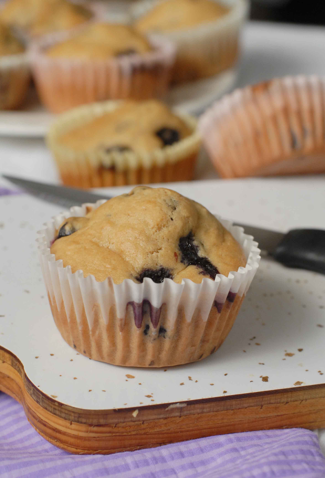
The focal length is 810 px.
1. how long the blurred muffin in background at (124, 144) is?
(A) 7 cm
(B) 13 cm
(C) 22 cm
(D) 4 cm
(A)
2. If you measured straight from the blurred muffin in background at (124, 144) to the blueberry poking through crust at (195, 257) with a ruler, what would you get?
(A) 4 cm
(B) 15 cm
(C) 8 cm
(B)
